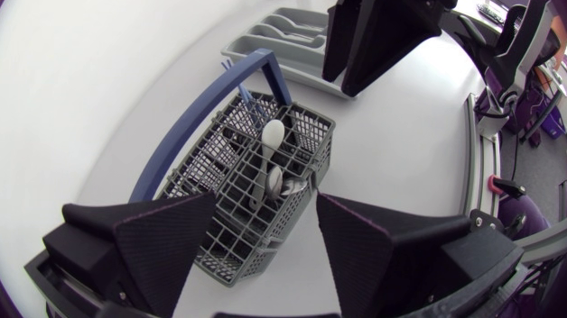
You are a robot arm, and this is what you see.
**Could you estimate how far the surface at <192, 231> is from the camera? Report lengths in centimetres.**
7.9 centimetres

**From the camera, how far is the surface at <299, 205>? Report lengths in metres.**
0.265 metres

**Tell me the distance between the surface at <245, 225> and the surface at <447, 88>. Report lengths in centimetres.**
52.6 centimetres

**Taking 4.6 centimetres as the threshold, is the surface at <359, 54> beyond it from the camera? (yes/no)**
Yes

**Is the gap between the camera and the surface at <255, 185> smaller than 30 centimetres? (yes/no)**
Yes

